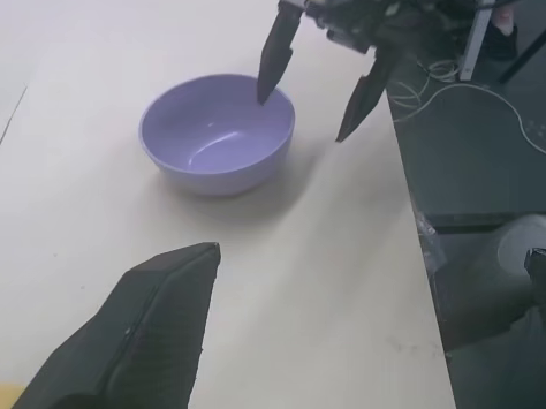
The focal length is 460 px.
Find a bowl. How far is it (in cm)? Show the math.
Location: (219, 143)
Edges: (139, 134), (290, 134)
Size in the image = 290 - 139 = 151 px
Real size ≈ 12.4 cm
Depth = focal length · real size / size in the image = 460 · 12.4 / 151 = 37.8 cm
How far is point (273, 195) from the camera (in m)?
0.384
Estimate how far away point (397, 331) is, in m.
0.311
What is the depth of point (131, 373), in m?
0.063
